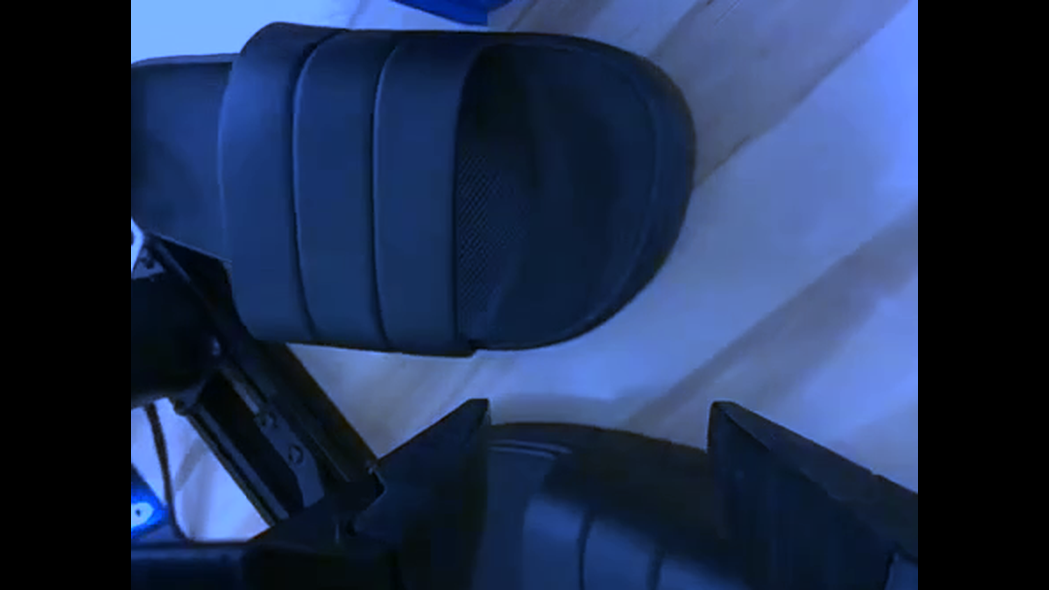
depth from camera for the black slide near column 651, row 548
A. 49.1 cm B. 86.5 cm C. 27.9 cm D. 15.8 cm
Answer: D
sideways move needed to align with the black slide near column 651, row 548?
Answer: 1.8 cm right
